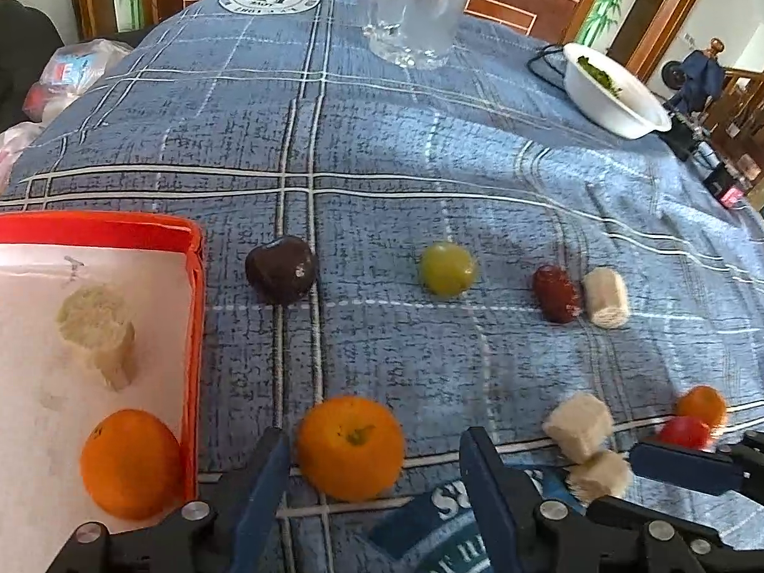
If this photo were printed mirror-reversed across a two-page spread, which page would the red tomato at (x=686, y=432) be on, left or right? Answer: left
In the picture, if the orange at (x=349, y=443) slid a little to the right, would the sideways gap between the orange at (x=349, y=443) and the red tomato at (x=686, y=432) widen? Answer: no
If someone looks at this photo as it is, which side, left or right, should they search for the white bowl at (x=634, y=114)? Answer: right
